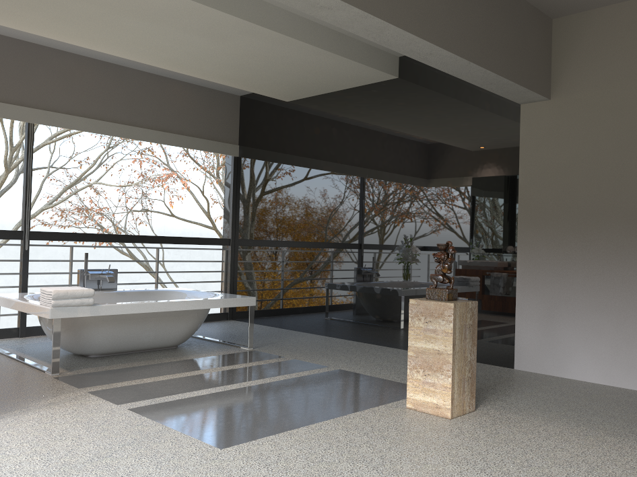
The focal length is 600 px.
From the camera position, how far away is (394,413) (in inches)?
145

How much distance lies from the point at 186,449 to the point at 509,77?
343cm

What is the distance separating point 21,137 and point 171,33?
540 inches

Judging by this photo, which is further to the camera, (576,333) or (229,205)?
(229,205)

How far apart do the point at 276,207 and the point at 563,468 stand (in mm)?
5127

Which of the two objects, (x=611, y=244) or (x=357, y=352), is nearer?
(x=611, y=244)

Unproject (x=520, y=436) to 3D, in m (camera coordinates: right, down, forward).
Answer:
(1.11, 1.09, 3.27)

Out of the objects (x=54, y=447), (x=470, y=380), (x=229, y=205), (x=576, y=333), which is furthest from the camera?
(x=229, y=205)

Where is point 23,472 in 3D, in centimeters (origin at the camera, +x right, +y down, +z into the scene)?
(-127, 101, 260)

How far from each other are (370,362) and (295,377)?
927 millimetres

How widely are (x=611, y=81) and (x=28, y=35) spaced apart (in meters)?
5.36

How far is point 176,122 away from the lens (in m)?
7.31

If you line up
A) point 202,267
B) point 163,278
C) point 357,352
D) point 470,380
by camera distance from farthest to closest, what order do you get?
1. point 202,267
2. point 163,278
3. point 357,352
4. point 470,380

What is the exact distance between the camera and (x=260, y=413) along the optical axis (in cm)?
360

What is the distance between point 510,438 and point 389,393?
43.3 inches

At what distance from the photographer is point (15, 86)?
6006 millimetres

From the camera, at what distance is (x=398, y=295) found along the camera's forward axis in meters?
6.06

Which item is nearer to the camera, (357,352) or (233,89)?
(357,352)

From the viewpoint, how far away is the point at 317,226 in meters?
6.91

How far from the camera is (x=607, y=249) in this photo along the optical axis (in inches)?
183

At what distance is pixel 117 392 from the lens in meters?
4.01

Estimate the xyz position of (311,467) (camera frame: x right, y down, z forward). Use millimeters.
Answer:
(-32, 1050, 2744)

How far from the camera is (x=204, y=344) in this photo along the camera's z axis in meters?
5.97
